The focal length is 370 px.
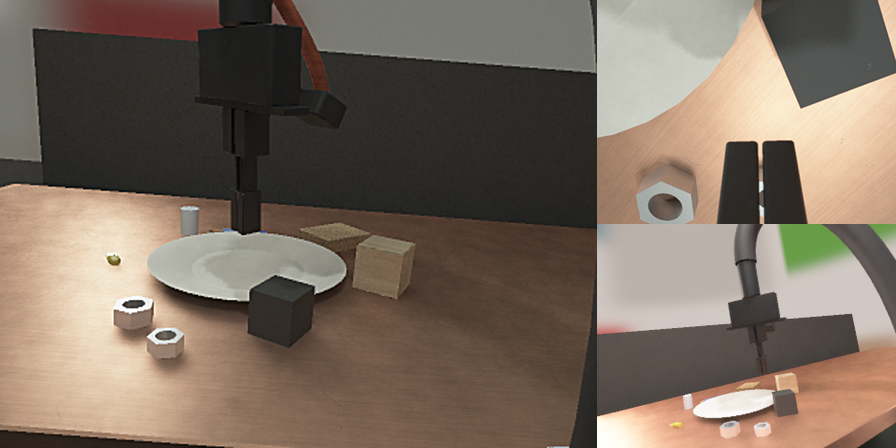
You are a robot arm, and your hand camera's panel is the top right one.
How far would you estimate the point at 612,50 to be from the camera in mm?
190

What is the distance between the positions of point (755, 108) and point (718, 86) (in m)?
0.024

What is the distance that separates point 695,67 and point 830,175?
106mm

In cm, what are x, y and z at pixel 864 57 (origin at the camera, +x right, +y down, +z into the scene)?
(4.8, -2.2, 14.9)

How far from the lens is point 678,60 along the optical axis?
18.6 cm

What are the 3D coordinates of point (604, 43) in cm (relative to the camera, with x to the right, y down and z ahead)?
(-7.3, -3.5, 19.0)

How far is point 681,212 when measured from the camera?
0.735 feet

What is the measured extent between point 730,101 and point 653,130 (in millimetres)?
49

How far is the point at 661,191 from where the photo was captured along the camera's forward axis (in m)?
0.217

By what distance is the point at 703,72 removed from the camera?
0.609ft

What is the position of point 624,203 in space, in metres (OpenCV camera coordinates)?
(-0.079, 0.059, 0.244)

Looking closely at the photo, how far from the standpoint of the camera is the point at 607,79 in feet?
0.637

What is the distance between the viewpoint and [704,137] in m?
0.219

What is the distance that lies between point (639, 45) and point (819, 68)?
3.62 inches

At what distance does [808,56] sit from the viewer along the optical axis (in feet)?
0.491

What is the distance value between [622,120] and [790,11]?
0.363 feet

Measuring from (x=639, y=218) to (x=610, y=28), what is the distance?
0.418ft

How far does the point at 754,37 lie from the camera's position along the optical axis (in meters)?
0.192
